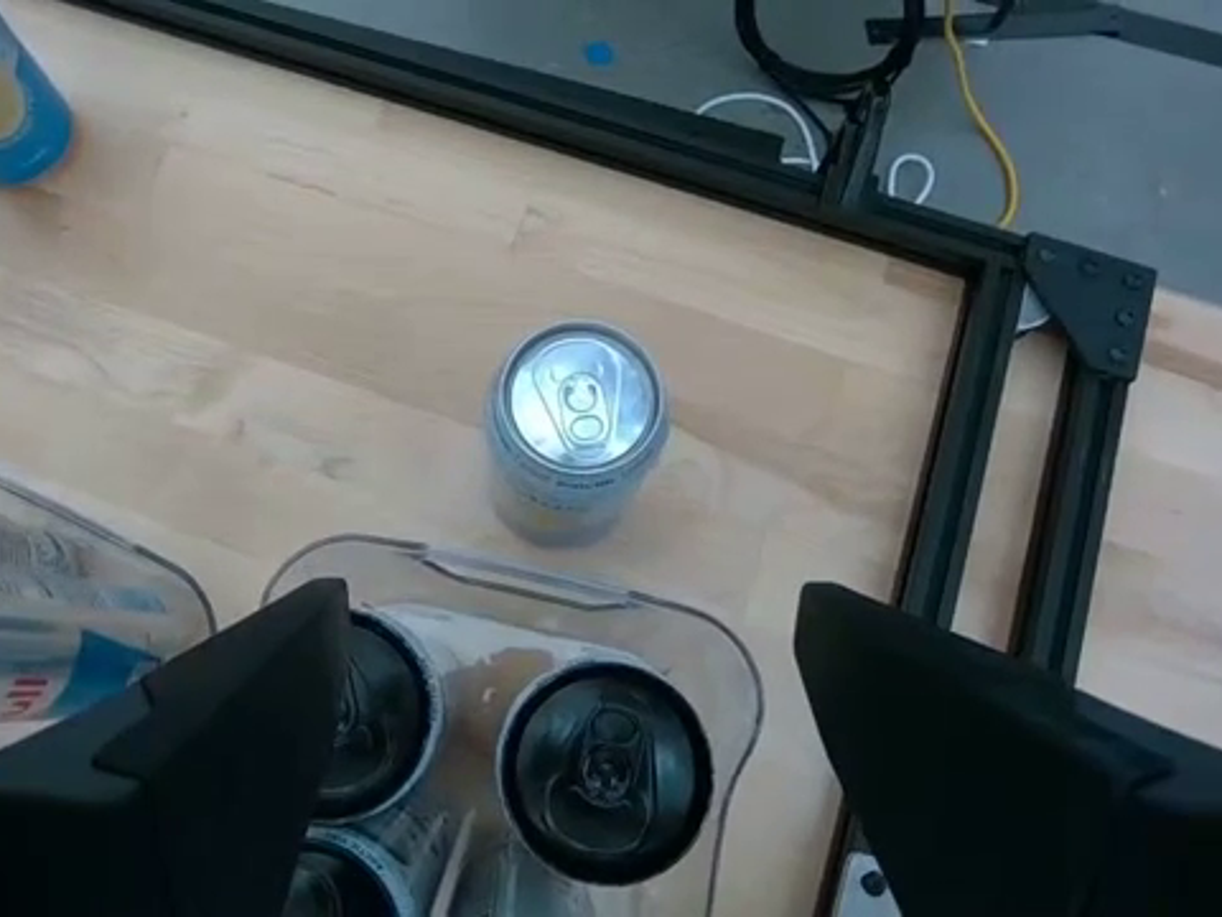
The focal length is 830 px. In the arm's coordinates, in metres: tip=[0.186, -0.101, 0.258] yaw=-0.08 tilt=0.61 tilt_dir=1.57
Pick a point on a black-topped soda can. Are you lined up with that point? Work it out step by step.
Black-topped soda can: at (602, 747)
Going straight down, the gripper lands at: (558, 655)
Offset right in the picture ≈ 0.009 m
Offset up in the picture ≈ -0.027 m
Picture right, in the arm's axes = (cos(yaw), sin(yaw)) = (cos(-0.08), sin(-0.08)) = (0.997, -0.080)
Picture up, in the arm's axes = (-sin(yaw), cos(yaw)) = (0.080, 0.997)
Move = offset right × picture right + offset up × picture up = 0.009 × (0.997, -0.080) + (-0.027) × (0.080, 0.997) = (0.007, -0.028) m
Target = tip + move = (0.186, -0.101) + (0.007, -0.028) = (0.193, -0.129) m
Length of the move = √(0.007² + (-0.028)²) = 0.029 m
Lined up (within 0.02 m)? 0.029 ≥ 0.02, so no
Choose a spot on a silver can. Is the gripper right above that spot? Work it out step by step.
Silver can: at (579, 424)
Going straight down, the gripper lands at: (558, 655)
Offset right in the picture ≈ 0.006 m
Offset up in the picture ≈ 0.072 m
Picture right, in the arm's axes = (cos(yaw), sin(yaw)) = (cos(-0.08), sin(-0.08)) = (0.997, -0.080)
Picture up, in the arm's axes = (-sin(yaw), cos(yaw)) = (0.080, 0.997)
Move = offset right × picture right + offset up × picture up = 0.006 × (0.997, -0.080) + 0.072 × (0.080, 0.997) = (0.012, 0.071) m
Target = tip + move = (0.186, -0.101) + (0.012, 0.071) = (0.198, -0.030) m
Length of the move = √(0.012² + 0.071²) = 0.072 m
Lined up (within 0.02 m)? 0.072 ≥ 0.02, so no
